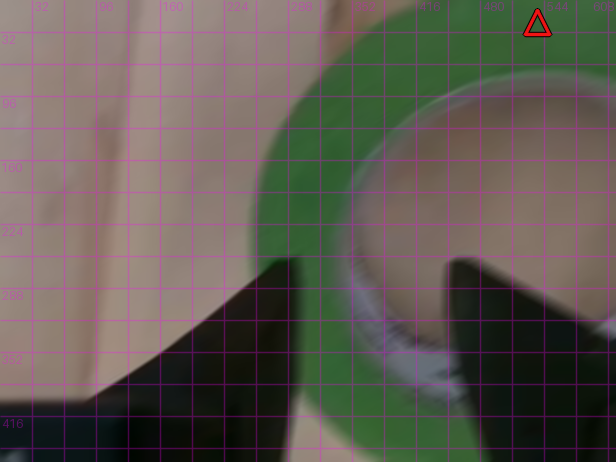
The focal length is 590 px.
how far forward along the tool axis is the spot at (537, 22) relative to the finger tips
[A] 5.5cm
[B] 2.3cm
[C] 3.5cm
B
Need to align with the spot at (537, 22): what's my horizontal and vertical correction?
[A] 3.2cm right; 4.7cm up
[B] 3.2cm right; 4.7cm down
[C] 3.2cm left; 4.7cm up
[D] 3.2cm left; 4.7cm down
A
